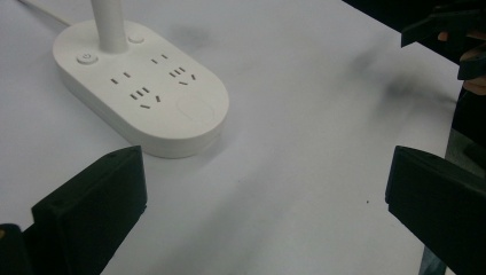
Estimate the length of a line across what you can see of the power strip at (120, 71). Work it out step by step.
Actual size: about 17.6 cm
Opposite edges: (63, 31), (215, 138)
Size in pixels = sqrt((215 - 63)^2 + (138 - 31)^2) = 186 px
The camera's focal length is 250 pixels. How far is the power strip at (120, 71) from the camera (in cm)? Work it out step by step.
Depth = focal length * actual size / size in pixels = 250 * 17.6 / 186 = 23.7 cm
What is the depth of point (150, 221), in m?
0.185
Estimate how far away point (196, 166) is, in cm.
22.1
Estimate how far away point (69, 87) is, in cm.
22.6
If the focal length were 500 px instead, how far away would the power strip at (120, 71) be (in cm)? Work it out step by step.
Depth = focal length * actual size / size in pixels = 500 * 17.6 / 186 = 47.3 cm
